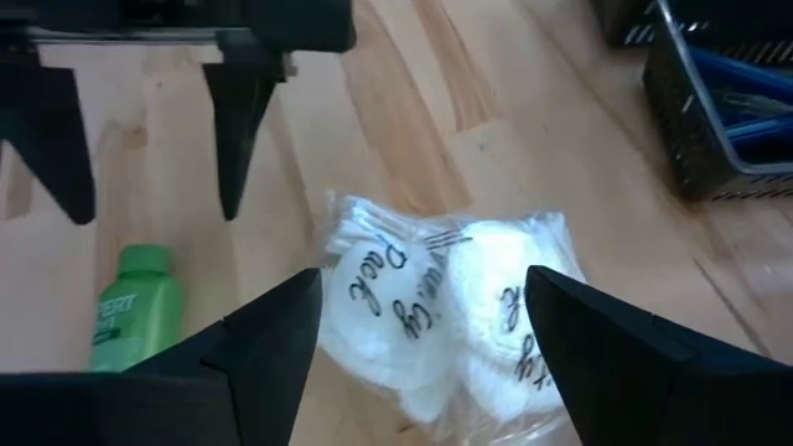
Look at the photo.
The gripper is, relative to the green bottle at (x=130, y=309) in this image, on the right.
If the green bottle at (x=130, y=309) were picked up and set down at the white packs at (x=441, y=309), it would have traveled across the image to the right.
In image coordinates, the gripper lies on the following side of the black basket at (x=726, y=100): left.
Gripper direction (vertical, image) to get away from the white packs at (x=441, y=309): up.
